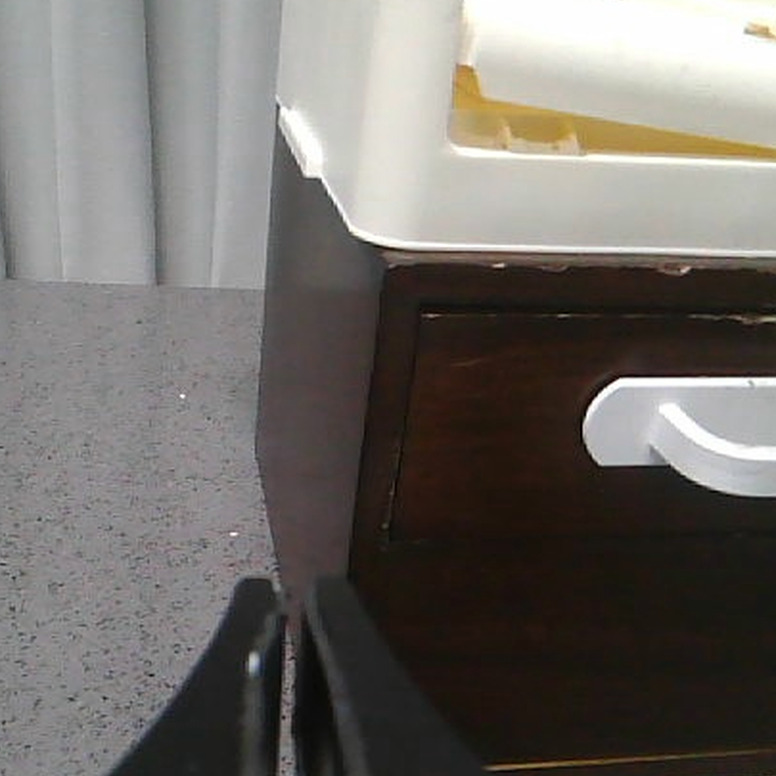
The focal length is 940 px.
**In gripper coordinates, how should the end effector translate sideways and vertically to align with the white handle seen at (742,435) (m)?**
It's 0.137 m to the right and 0.046 m down.

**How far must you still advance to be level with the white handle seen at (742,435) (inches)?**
Looks like 6.5 in.

